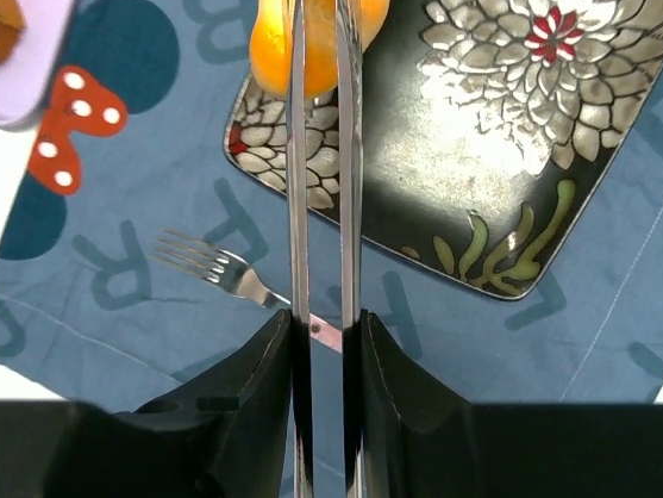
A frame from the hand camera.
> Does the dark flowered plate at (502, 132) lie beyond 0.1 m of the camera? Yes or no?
yes
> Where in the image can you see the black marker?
not visible
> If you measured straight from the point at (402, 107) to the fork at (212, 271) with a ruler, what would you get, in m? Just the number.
0.153
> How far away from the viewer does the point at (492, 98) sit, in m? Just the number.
0.256
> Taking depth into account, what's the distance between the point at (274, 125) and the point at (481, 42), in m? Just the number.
0.123
